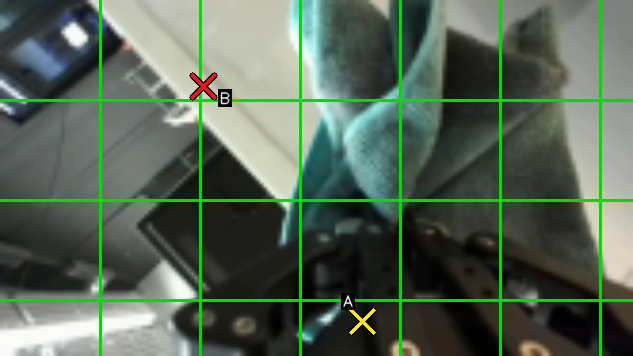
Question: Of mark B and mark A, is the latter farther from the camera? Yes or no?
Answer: no

